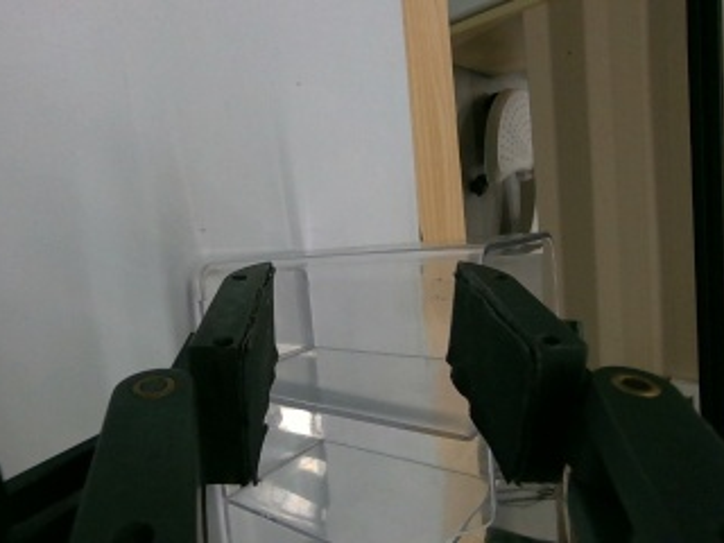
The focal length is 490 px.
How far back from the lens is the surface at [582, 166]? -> 124.1 cm.
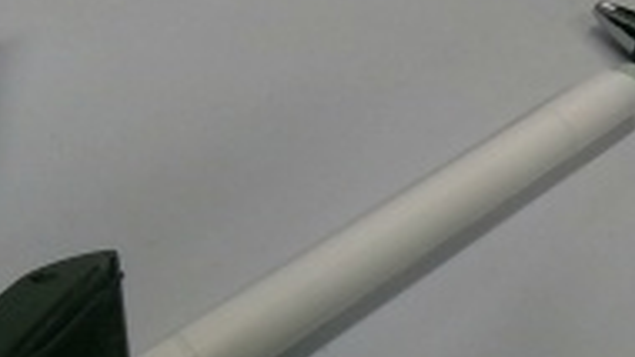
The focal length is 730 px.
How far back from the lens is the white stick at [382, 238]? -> 13.7 cm.
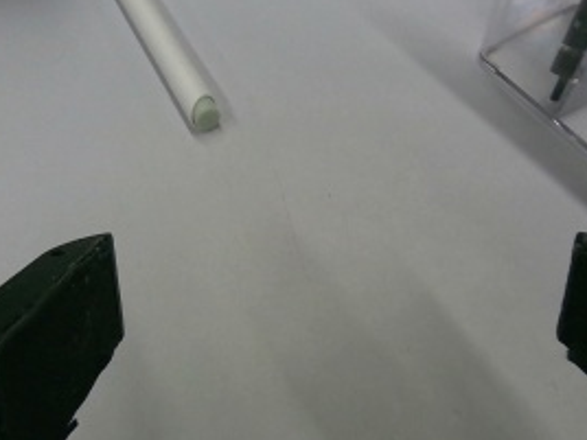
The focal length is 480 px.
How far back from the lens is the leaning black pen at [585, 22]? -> 15.1 cm.
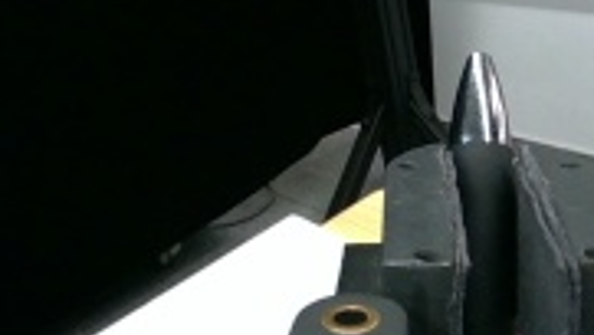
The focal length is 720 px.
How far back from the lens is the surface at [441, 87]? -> 173.8 cm.
